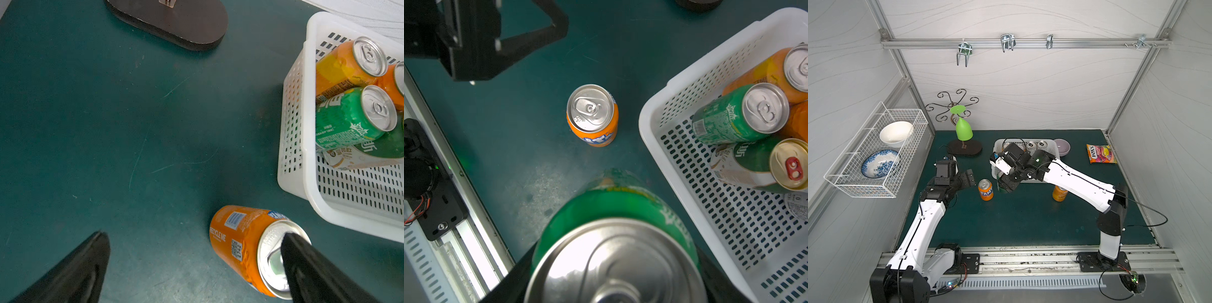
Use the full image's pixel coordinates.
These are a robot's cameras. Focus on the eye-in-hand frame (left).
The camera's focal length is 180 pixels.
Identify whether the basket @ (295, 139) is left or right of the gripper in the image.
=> right
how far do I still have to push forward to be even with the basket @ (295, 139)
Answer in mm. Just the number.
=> 161
